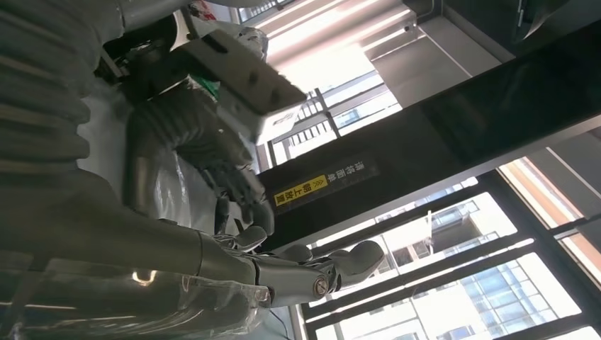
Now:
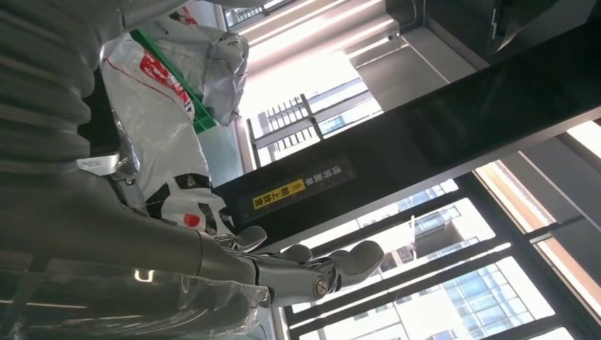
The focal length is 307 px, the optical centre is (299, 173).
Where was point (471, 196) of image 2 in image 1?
[491, 190]
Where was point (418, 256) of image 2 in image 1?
[435, 251]
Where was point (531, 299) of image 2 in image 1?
[554, 296]
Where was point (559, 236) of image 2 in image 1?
[586, 232]
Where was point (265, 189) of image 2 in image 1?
[286, 186]
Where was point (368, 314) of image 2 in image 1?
[384, 309]
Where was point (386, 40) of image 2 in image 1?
[402, 31]
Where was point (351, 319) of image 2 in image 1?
[367, 314]
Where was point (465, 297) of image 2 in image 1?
[483, 293]
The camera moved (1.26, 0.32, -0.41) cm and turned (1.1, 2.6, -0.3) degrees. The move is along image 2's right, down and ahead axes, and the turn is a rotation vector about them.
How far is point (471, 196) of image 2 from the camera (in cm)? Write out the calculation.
Match in image 1: (491, 190)
Lens distortion: small
Corrected for the turn = (491, 190) rotated by (-1.1, -2.6, 0.3) degrees = (472, 196)
Disparity in x = 472 - 471 = 1 px, too small to triangulate
Depth by eye ~ 295.4 cm
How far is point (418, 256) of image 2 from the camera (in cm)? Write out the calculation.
Match in image 1: (435, 251)
Lens distortion: small
Corrected for the turn = (435, 251) rotated by (-1.1, -2.6, 0.3) degrees = (419, 256)
Disparity in x = 419 - 418 = 1 px, too small to triangulate
Depth by eye ~ 295.5 cm
